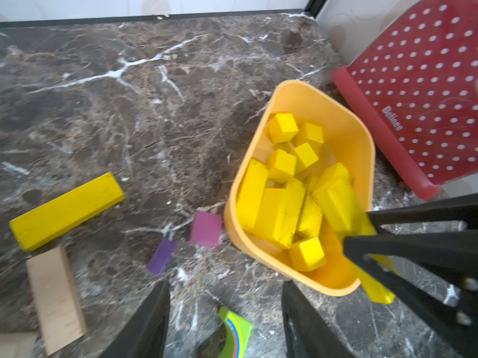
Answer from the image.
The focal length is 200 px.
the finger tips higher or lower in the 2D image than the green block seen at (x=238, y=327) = higher
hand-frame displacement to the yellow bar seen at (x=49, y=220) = 16.5 cm left, 3.0 cm down and 8.9 cm forward
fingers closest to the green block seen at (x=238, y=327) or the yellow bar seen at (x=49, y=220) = green block
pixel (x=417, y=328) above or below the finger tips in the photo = below
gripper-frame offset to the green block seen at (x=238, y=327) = 1.3 cm right, 11.5 cm down and 4.7 cm forward
